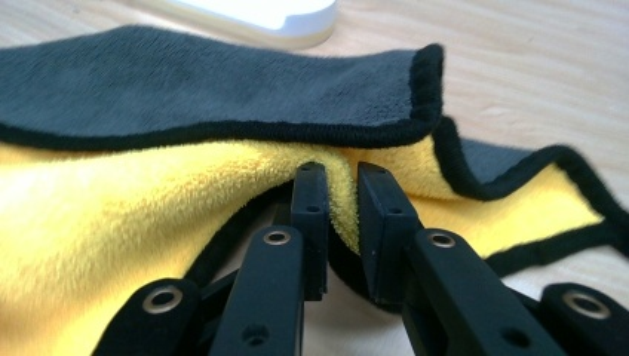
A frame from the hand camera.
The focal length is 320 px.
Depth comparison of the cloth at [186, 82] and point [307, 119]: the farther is the cloth at [186, 82].
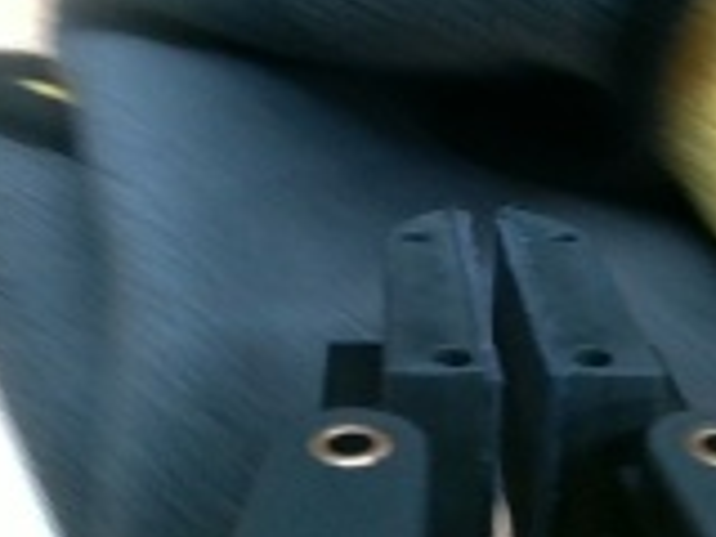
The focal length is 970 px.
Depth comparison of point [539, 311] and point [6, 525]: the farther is point [6, 525].
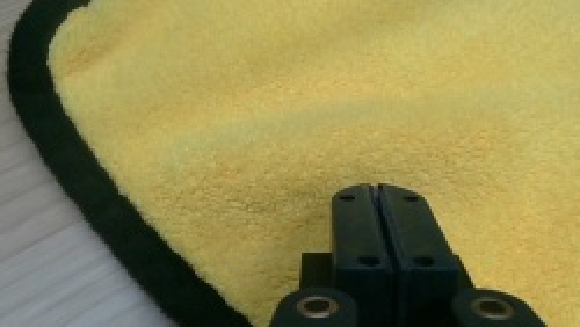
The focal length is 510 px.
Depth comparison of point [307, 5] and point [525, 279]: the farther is point [307, 5].
